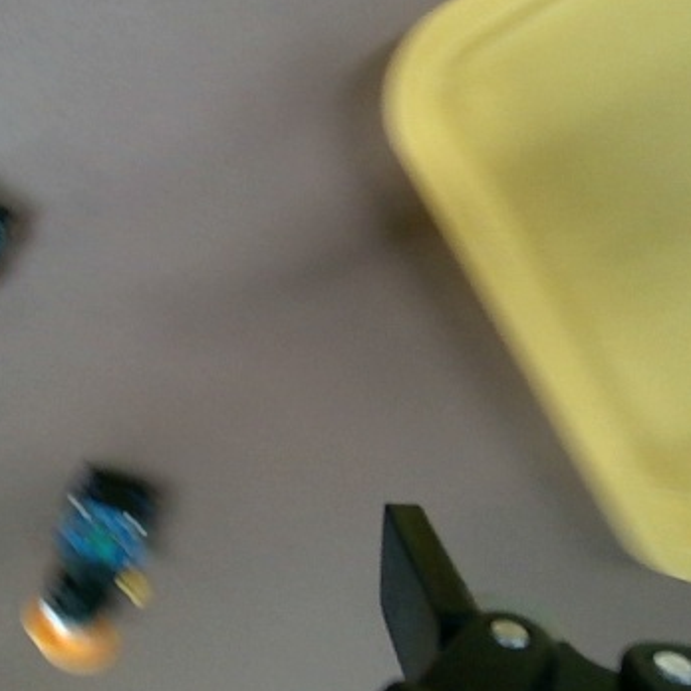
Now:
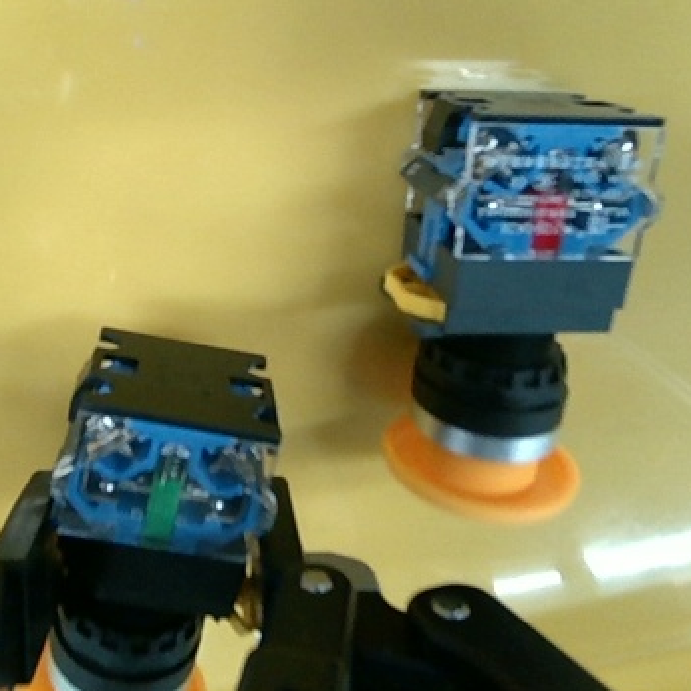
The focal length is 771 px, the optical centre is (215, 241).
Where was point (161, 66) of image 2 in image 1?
[620, 35]
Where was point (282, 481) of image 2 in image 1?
on the gripper
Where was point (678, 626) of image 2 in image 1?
out of view
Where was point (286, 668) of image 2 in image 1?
on the gripper
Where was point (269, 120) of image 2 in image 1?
[680, 44]
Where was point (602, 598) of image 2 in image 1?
out of view
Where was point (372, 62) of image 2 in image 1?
out of view
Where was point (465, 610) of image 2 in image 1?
on the gripper
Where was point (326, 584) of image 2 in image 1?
on the gripper
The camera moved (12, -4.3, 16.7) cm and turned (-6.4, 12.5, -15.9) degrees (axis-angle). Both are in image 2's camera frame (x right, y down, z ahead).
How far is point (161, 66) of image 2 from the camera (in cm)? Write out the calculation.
In image 1: (620, 35)
Lens distortion: small
Without the rotation = (620, 35) rotated by (6.4, -12.5, 15.9) degrees = (482, 55)
Disparity in x = 482 − 161 = 321 px
Pixels from centre = 482 − 215 = 267 px
Depth = (focal length × move right − pixels from centre × move ahead) ÷ disparity = (771 × 12 − 267 × 16.7) ÷ 321 = (9252 − 4458.9) ÷ 321 = 4793.1 ÷ 321 = 14.9 cm
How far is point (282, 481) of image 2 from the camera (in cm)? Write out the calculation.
In image 1: it moves with the camera, so can't triangulate
Depth by eye ≈ 15.1 cm
